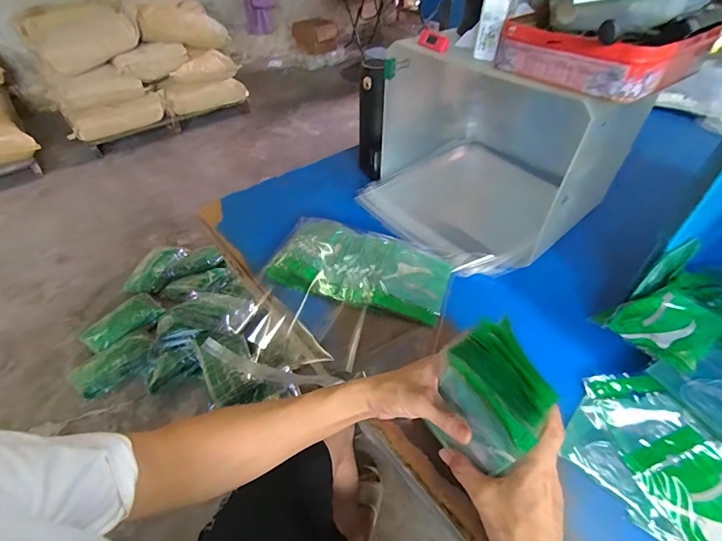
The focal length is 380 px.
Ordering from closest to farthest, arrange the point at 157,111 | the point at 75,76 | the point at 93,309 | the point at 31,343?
the point at 31,343
the point at 93,309
the point at 75,76
the point at 157,111

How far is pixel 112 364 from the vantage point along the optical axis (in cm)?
134.0

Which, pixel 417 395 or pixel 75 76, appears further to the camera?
pixel 75 76

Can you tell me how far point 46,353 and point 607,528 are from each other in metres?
1.861

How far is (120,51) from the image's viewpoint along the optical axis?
2109 mm

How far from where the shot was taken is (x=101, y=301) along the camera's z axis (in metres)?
1.668

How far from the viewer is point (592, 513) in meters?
0.397

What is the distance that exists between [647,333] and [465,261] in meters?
0.269

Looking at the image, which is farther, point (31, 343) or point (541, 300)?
point (31, 343)

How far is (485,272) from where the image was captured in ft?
2.092

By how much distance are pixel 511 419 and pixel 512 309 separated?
28.3cm

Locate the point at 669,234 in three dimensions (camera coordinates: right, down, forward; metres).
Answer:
(0.401, -0.046, 0.498)

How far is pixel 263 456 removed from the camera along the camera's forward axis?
418mm

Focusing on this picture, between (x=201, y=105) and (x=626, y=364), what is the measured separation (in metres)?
2.790

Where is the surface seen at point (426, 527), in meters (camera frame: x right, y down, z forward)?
(0.168, 0.662, 0.987)

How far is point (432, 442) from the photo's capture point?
1.442 ft

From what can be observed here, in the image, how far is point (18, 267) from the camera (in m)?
1.813

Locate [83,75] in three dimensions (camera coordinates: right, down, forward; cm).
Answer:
(-157.6, -110.7, 217.7)

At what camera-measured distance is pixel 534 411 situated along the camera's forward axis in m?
0.347

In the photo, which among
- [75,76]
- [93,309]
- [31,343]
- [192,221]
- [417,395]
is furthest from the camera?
[75,76]

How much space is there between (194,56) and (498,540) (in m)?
2.740

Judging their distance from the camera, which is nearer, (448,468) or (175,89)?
(448,468)

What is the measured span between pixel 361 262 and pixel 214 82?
2452 millimetres
